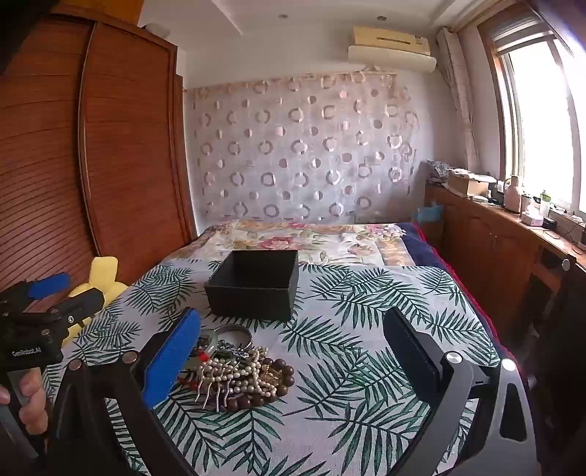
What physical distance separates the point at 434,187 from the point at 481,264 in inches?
36.94

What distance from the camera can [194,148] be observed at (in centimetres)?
210.2

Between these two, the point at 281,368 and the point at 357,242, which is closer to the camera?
the point at 281,368

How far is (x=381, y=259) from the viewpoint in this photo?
41.66 inches

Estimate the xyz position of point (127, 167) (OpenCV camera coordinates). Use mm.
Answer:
(-823, -399, 856)

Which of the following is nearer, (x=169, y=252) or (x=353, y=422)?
(x=353, y=422)

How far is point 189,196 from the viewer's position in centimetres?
226.2

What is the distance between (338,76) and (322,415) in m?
2.372

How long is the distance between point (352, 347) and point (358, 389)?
65mm

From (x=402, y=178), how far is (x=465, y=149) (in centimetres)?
74.2

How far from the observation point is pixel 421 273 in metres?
0.401

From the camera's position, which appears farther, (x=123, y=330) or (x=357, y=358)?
(x=123, y=330)

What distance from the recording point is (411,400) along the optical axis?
0.174 m

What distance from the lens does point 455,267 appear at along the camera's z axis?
1.434m

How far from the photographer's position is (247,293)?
0.308 meters

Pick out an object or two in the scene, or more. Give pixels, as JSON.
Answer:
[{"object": "cluttered wooden cabinet", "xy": [513, 241]}, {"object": "silver bangle", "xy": [234, 331]}, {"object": "brown bead bracelet", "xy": [271, 388]}, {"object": "open black box", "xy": [253, 286]}]

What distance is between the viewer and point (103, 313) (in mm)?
323

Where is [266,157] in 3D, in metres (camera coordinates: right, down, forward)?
(-0.248, -0.878, 2.086)
